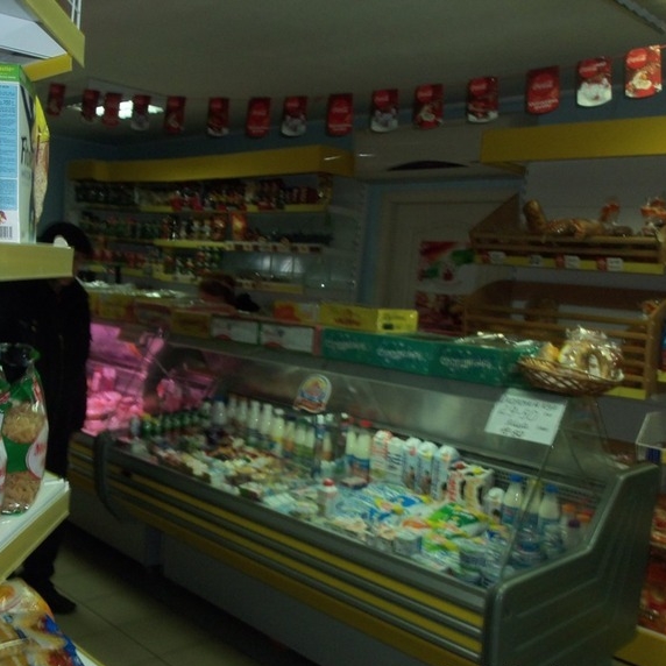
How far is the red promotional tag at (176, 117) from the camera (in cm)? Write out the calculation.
Edges: (176, 95), (172, 134)
Actual size ≈ 16.3 cm
Size in pixels = √((176 − 172)² + (134 − 95)²) = 39 px
Focal length ≈ 780 px
Depth = focal length × actual size / size in pixels = 780 × 16.3 / 39 = 326.0 cm
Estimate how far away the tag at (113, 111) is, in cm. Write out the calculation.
Edges: (113, 92), (110, 125)
Actual size ≈ 15.2 cm
Size in pixels = √((113 − 110)² + (125 − 92)²) = 33 px
Depth = focal length × actual size / size in pixels = 780 × 15.2 / 33 = 359.3 cm
